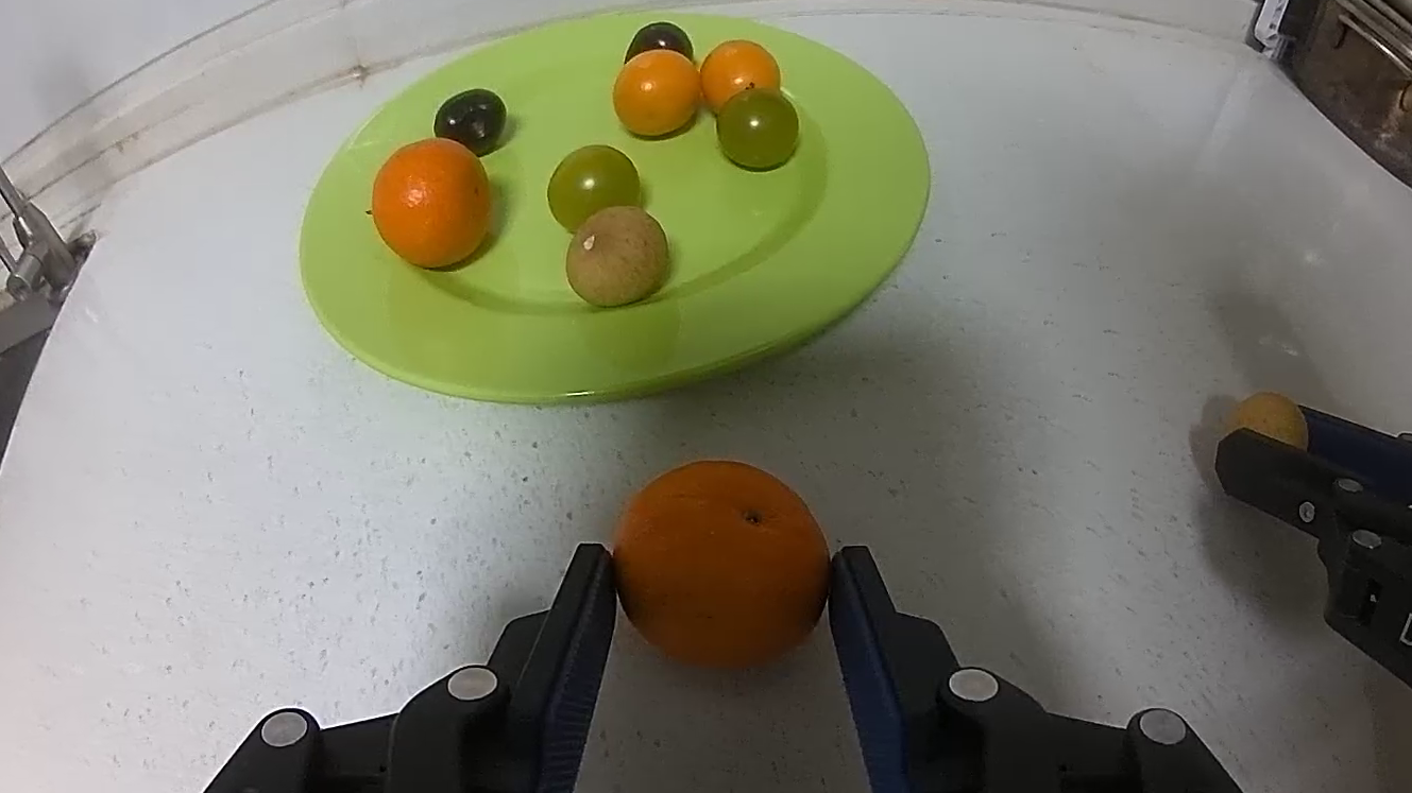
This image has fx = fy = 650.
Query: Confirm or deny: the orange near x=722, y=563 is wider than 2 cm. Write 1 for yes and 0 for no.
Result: 1
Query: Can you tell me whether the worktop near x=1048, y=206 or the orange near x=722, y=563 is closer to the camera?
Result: orange
